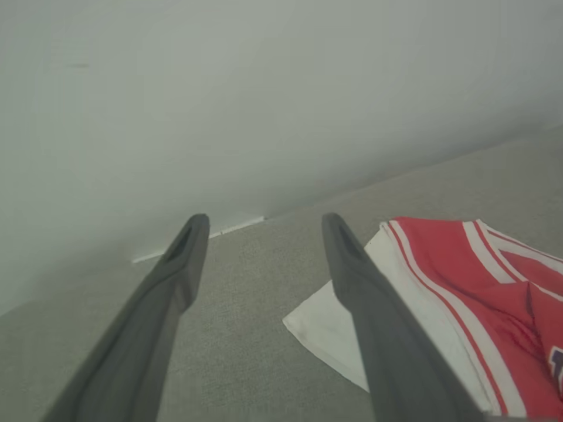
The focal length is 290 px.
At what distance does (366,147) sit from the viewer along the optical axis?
0.482 metres

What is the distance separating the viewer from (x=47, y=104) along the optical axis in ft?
1.009

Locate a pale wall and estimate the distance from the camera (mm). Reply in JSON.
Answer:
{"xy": [135, 118], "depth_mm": 347}

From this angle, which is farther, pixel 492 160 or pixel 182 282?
pixel 492 160

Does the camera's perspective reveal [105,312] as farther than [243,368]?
Yes

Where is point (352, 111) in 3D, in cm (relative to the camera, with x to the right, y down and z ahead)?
(10.4, -14.8, 42.0)

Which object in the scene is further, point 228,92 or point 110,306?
point 228,92

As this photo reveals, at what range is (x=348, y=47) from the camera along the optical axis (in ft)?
1.140

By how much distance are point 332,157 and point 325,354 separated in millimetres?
325

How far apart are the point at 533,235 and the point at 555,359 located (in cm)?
13.2

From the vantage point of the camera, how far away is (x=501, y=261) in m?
0.259

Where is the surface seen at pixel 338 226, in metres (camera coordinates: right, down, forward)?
(0.019, 0.005, 0.097)

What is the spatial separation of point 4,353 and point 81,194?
220 mm

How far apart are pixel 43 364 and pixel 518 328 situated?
1.331 feet

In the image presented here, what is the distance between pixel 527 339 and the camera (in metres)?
0.205

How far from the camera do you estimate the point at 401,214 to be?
319mm

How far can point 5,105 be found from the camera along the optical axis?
0.297 meters

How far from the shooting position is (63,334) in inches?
10.84
